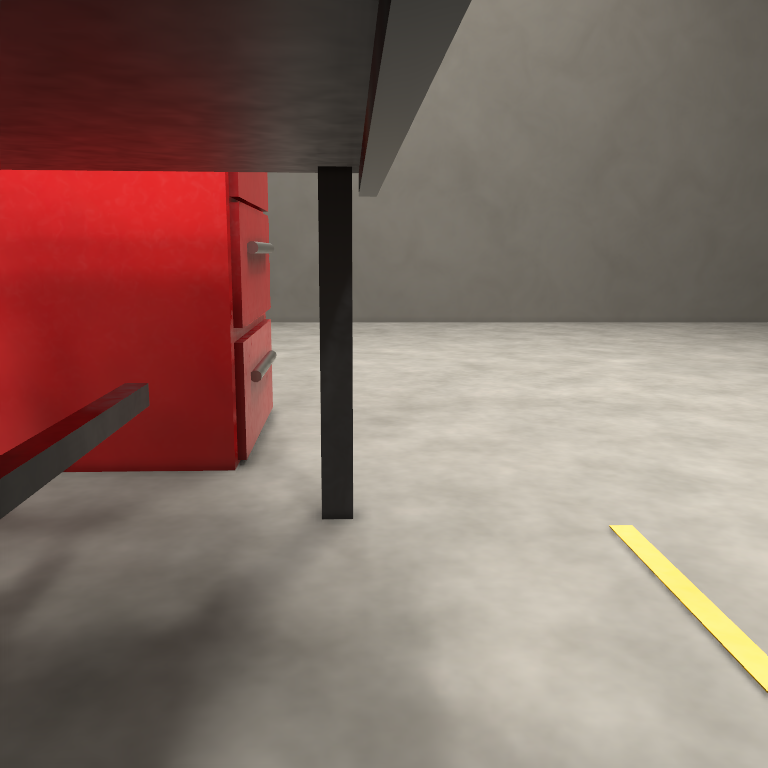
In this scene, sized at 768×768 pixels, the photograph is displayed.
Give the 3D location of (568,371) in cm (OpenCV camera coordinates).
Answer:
(93.6, -6.3, 363.2)

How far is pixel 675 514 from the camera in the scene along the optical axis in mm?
1640

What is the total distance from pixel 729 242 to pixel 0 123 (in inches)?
248.97

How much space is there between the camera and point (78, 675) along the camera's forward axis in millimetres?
1006

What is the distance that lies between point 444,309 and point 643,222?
1848 mm

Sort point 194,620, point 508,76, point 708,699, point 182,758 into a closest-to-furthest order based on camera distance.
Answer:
point 182,758 < point 708,699 < point 194,620 < point 508,76

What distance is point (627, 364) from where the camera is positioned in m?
3.87

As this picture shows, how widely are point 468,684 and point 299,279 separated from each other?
17.394ft

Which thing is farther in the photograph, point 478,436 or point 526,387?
point 526,387

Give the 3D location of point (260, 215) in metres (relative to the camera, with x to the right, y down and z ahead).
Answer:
(-0.403, -0.550, 2.336)

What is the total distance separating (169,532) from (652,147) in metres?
5.72

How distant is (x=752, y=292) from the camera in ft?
20.57

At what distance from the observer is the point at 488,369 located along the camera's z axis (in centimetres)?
368.4

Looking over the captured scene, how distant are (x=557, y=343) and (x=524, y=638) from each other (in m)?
3.84

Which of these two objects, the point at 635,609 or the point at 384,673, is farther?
the point at 635,609

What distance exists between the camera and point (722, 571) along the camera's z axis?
134.6 centimetres

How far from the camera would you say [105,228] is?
5.990 feet

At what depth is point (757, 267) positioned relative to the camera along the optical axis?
6.23 m

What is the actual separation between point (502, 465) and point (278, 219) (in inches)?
174.45

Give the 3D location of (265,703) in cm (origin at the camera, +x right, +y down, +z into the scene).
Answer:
(-15.6, 42.2, 94.6)

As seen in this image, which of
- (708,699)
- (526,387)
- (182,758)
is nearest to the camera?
(182,758)

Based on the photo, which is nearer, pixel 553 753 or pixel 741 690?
pixel 553 753

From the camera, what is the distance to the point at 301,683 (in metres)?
0.99
